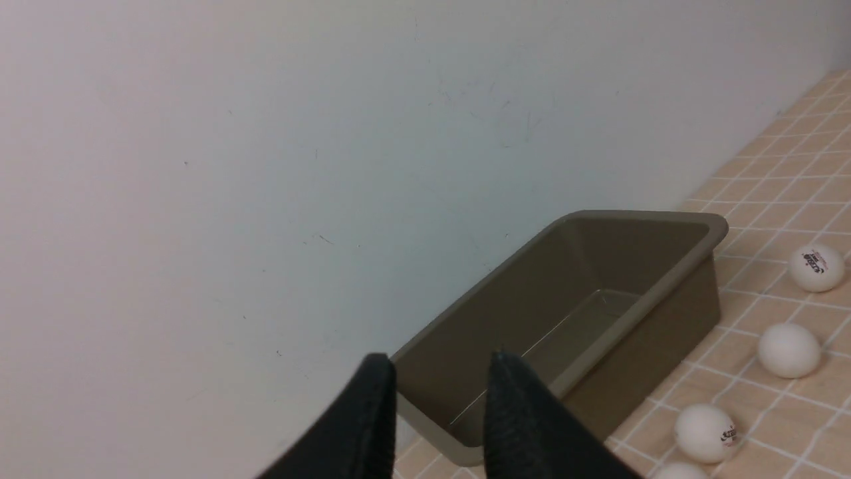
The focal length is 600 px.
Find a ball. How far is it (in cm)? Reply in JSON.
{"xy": [790, 350], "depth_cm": 42.5}
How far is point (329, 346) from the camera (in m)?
0.611
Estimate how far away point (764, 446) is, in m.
0.403
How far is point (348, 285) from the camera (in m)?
0.610
